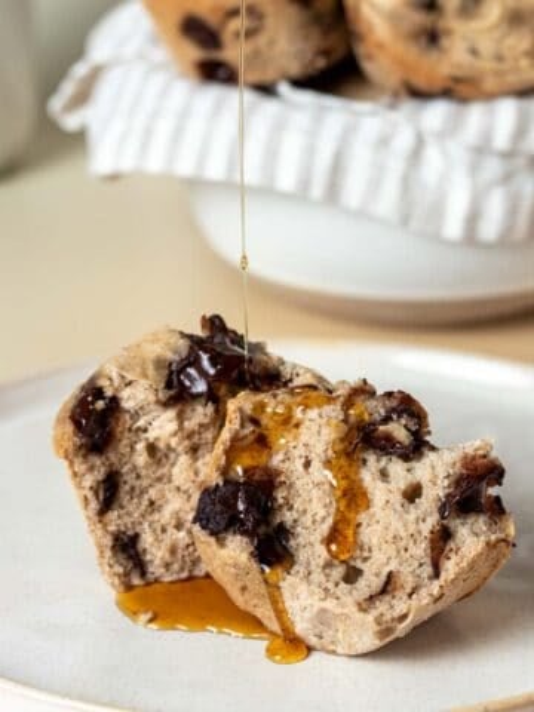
<question>How wide do my fingers need to spread to hold the cut muffin at 346,515, in mm? Roughly is fine. Spell it out.</question>
<answer>Sixty-three millimetres</answer>
<question>Tell me the distance from the viewpoint to the cut muffin at 346,515. Use mm. Roughly is fine. Spell it out.</question>
<answer>Four hundred eighty millimetres</answer>
